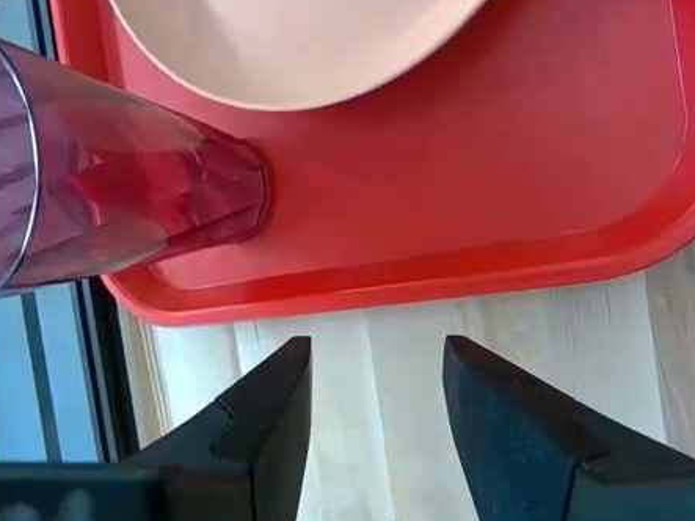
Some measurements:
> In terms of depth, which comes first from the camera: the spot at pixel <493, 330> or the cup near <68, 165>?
The cup near <68, 165>
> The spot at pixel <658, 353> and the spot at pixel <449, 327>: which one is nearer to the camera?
The spot at pixel <658, 353>
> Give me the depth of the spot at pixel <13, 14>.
0.356m
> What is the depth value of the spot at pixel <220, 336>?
0.317m
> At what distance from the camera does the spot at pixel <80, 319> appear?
0.341m
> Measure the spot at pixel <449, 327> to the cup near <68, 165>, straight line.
0.186m
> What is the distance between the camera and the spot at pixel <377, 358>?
0.278m
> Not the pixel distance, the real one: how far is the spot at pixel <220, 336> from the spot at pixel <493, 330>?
0.166m
